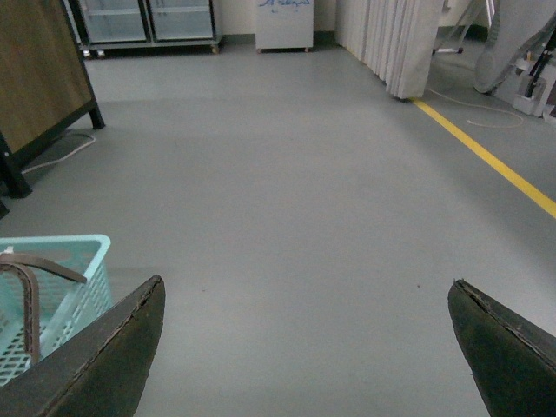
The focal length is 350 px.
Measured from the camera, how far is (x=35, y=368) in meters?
0.064

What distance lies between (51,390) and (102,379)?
0.45 inches

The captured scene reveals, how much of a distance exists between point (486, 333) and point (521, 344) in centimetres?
1.0

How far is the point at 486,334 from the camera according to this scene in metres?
0.083

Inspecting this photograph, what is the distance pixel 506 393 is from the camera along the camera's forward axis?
0.254ft

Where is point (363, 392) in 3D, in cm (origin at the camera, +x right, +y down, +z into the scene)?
(14.8, 31.2, 59.6)

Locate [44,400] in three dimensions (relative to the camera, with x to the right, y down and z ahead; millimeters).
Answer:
(-39, 32, 57)

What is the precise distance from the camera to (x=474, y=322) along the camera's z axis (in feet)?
0.285

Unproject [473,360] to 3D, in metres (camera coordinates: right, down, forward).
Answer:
(0.050, 0.038, 0.088)

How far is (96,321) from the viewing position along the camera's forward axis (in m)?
0.077

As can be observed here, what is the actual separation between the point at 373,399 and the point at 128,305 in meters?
0.615

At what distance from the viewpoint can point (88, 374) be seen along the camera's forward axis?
0.065 metres

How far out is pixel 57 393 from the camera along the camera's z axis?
59mm

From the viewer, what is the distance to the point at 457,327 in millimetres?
95

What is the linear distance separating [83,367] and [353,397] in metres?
0.621

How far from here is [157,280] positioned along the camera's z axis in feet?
0.307

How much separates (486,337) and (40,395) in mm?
94
